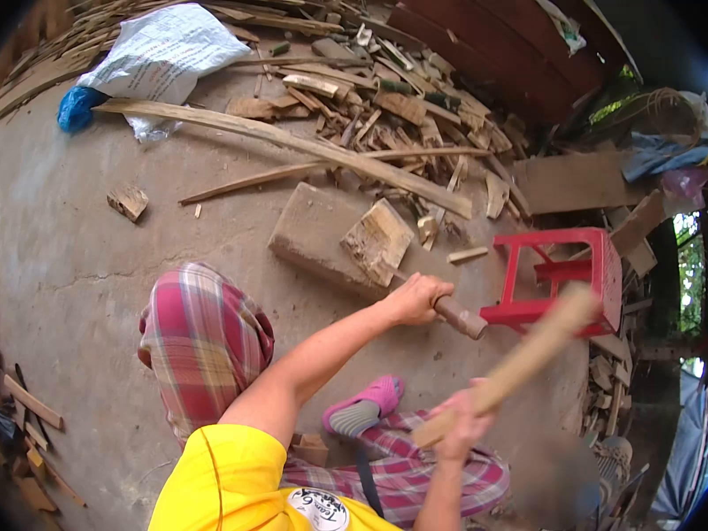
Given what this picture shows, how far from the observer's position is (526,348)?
0.252m

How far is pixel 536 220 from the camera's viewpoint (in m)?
1.186

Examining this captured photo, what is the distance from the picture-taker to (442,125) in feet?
3.117

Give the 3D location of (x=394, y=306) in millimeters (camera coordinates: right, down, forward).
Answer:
(65, 65, 422)

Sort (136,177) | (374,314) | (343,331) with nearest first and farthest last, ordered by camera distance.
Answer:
(343,331)
(374,314)
(136,177)

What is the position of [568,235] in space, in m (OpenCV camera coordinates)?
(0.686, -0.101, 0.665)

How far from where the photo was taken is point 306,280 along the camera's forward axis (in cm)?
67.3

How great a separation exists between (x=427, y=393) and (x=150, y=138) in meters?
1.164

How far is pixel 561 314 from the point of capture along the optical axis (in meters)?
0.237

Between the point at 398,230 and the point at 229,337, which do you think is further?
the point at 398,230

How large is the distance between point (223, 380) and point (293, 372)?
9.1 centimetres

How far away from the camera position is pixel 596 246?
558mm

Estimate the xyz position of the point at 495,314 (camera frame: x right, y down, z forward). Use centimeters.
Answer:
(48.0, 16.3, 81.7)

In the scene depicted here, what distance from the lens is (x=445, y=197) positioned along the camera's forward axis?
77.5 cm

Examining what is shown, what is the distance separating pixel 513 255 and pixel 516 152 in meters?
0.685

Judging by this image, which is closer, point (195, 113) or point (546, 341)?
point (546, 341)

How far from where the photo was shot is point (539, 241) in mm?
779

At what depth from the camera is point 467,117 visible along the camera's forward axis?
3.145 ft

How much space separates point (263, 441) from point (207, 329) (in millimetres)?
112

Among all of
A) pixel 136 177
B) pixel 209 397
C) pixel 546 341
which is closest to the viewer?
pixel 209 397

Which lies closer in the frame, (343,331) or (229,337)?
(229,337)

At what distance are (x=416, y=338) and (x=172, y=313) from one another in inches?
27.37

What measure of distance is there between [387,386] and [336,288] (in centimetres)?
29.5
